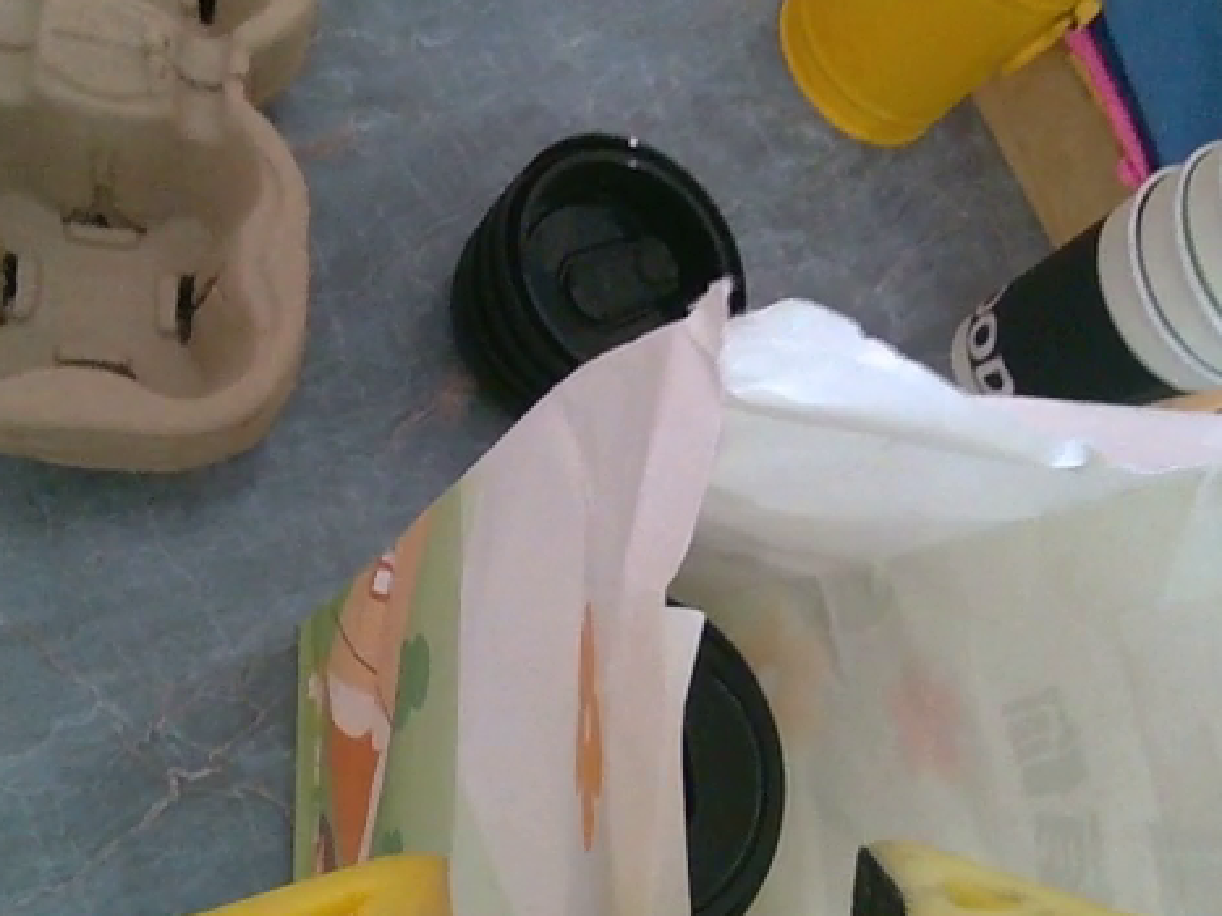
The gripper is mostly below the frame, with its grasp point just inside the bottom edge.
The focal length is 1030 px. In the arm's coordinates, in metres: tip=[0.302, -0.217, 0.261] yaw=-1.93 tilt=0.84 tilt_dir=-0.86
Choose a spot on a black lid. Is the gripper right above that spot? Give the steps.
Black lid: at (731, 744)
Going straight down, the gripper lands at: (268, 827)
Gap right in the image ≈ 0.087 m
Gap up in the image ≈ 0.021 m
Image right, in the arm's axes = (cos(yaw), sin(yaw)) = (cos(-1.93), sin(-1.93)) = (-0.352, -0.936)
Image up, in the arm's axes = (-sin(yaw), cos(yaw)) = (0.936, -0.352)
Move = gap right × image right + gap up × image up = 0.087 × (-0.352, -0.936) + 0.021 × (0.936, -0.352) = (-0.011, -0.089) m
Goal = tip + move = (0.302, -0.217) + (-0.011, -0.089) = (0.291, -0.306) m
Length of the move = √((-0.011)² + (-0.089)²) = 0.090 m
Lined up (within 0.02 m)? 0.090 ≥ 0.02, so no
